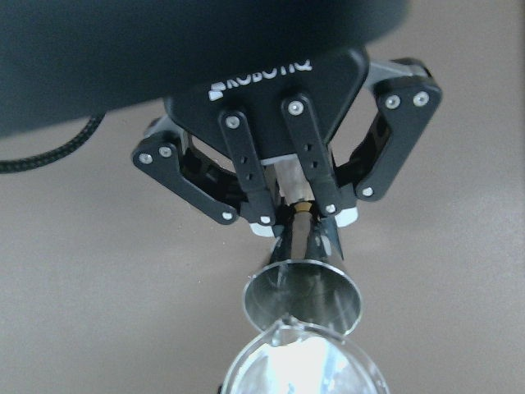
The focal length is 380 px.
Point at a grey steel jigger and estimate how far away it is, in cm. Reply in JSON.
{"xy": [303, 295], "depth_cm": 14.8}
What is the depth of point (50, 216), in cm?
34.4
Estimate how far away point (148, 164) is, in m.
0.152
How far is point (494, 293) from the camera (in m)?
0.304
